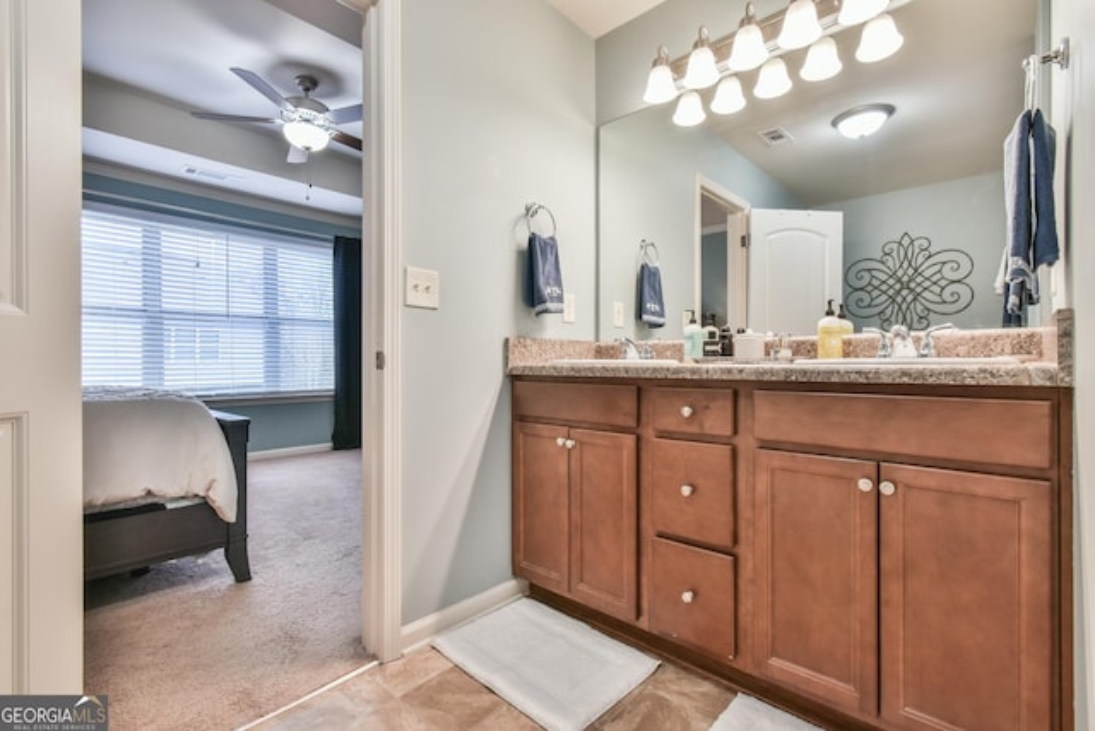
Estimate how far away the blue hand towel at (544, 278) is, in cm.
185.4
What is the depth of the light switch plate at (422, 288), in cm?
155.0
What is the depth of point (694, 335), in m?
1.924
